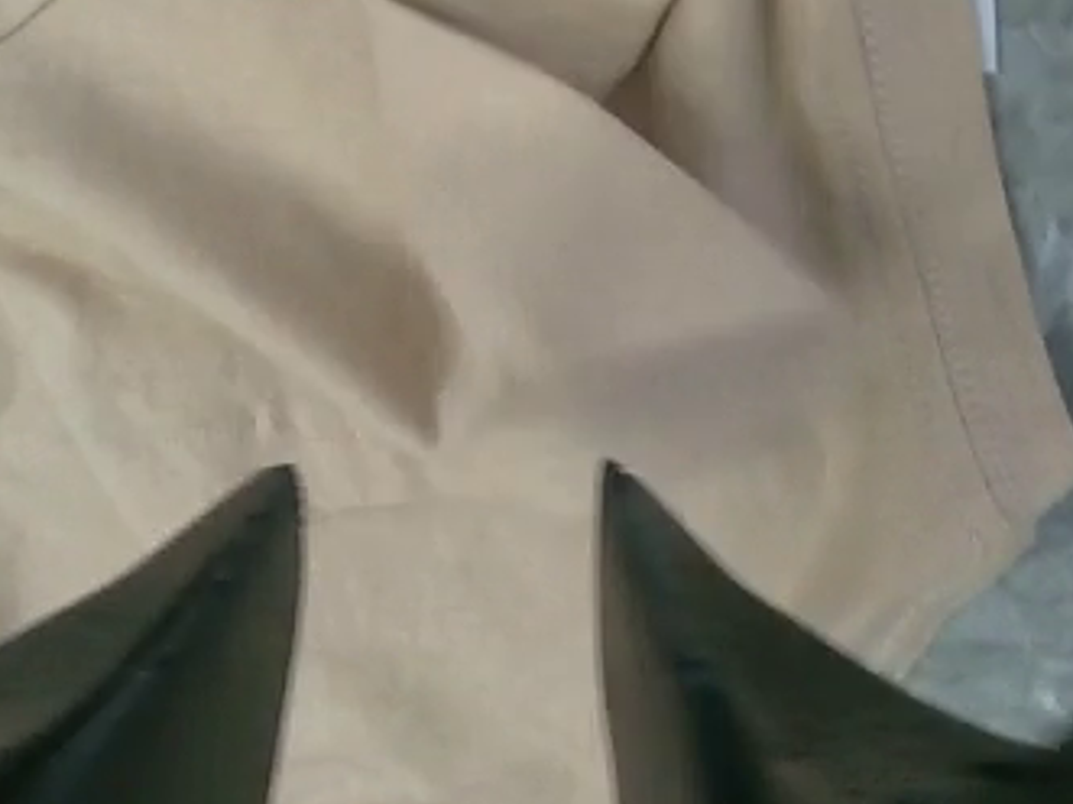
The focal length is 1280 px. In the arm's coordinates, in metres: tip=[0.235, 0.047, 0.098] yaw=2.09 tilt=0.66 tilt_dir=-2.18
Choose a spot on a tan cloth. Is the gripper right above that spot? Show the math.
Tan cloth: pixel (69, 47)
Where the gripper would land: (611, 324)
Offset right in the picture ≈ -0.112 m
Offset up in the picture ≈ 0.044 m
Picture right, in the arm's axes = (cos(yaw), sin(yaw)) = (cos(2.09), sin(2.09)) = (-0.496, 0.868)
Picture up, in the arm's axes = (-sin(yaw), cos(yaw)) = (-0.868, -0.496)
Move = offset right * picture right + offset up * picture up = -0.112 * (-0.496, 0.868) + 0.044 * (-0.868, -0.496) = (0.017, -0.119) m
Target = tip + move = (0.235, 0.047) + (0.017, -0.119) = (0.252, -0.072) m
Length of the move = sqrt(0.017^2 + (-0.119)^2) = 0.120 m
Lined up (within 0.02 m)? 0.120 >= 0.02, so no
